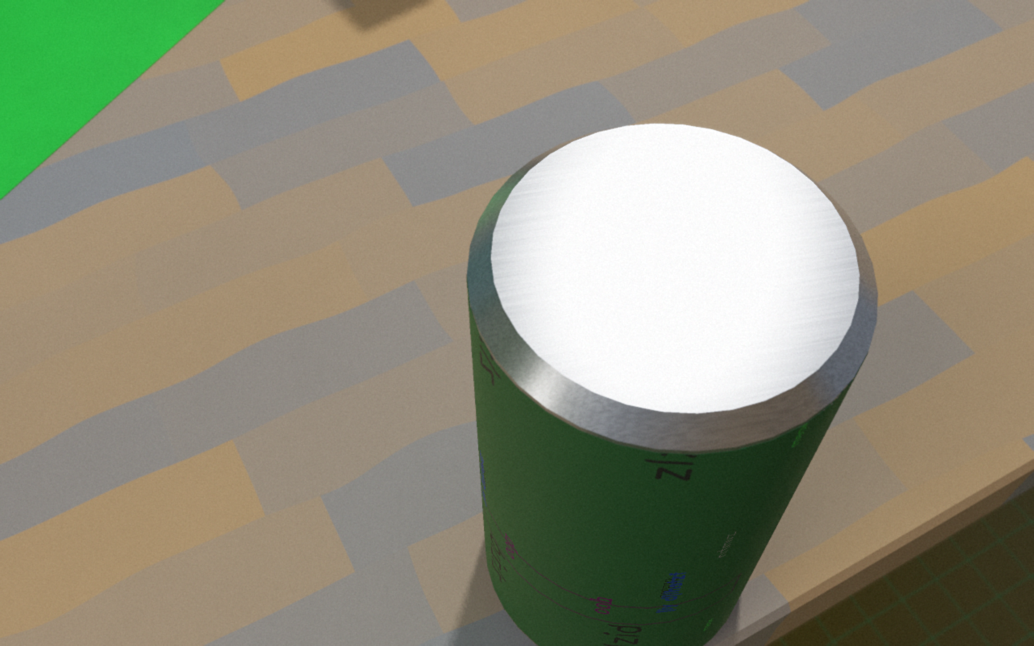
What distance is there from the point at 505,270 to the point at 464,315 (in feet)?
0.48

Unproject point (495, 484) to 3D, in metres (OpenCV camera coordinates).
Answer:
(-0.004, 0.031, 0.193)

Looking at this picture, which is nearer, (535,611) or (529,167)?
(529,167)

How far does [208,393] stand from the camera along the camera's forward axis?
287 millimetres

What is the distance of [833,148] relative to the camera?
0.34 meters

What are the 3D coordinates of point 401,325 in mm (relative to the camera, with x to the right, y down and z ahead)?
(-34, 1, 300)

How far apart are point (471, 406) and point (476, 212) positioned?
0.237 feet

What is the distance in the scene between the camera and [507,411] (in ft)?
0.53

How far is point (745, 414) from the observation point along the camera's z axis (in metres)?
0.14

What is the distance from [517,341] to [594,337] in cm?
1.2

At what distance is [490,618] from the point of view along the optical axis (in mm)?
250

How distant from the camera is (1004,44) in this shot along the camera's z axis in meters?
0.37

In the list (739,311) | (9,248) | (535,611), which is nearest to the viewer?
(739,311)

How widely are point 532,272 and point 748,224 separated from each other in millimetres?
36

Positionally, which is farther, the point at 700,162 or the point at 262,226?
the point at 262,226

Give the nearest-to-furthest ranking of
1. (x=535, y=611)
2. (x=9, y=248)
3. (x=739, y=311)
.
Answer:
1. (x=739, y=311)
2. (x=535, y=611)
3. (x=9, y=248)

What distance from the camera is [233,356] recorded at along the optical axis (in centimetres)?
29.4

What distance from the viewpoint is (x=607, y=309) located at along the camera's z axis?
0.503 ft

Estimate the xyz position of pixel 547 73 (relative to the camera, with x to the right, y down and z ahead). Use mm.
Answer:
(11, -90, 363)

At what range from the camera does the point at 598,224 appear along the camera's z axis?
163 mm

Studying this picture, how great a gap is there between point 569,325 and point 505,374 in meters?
0.01

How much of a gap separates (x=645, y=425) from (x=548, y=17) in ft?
0.89
